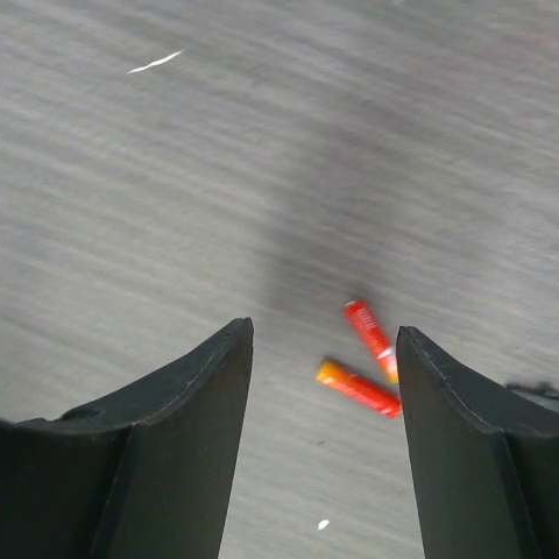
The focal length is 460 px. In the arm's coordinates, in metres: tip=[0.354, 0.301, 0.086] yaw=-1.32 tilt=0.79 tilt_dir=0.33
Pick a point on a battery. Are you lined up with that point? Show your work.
Battery: pixel (333, 375)
Where the gripper would land if lowered vertically: (336, 304)
Error right in the picture ≈ -0.001 m
Error up in the picture ≈ -0.032 m
Picture right, in the arm's axes = (cos(yaw), sin(yaw)) = (cos(-1.32), sin(-1.32)) = (0.248, -0.969)
Picture up, in the arm's axes = (-sin(yaw), cos(yaw)) = (0.969, 0.248)
Move = error right × picture right + error up × picture up = -0.001 × (0.248, -0.969) + (-0.032) × (0.969, 0.248) = (-0.031, -0.007) m
Goal = tip + move = (0.354, 0.301) + (-0.031, -0.007) = (0.323, 0.294) m
Distance to move = √((-0.031)² + (-0.007)²) = 0.032 m
Lined up (within 0.02 m)? 0.032 ≥ 0.02, so no
